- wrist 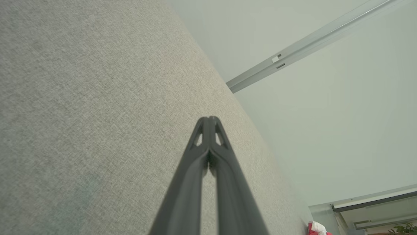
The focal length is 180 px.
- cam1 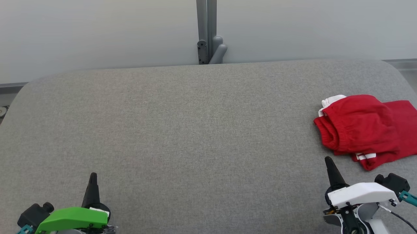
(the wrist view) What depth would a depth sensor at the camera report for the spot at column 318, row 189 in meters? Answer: 1.076
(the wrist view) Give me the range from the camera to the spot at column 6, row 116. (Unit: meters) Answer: 0.109
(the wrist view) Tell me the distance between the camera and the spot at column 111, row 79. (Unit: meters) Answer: 0.179
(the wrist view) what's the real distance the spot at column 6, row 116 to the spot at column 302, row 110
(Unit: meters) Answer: 0.894
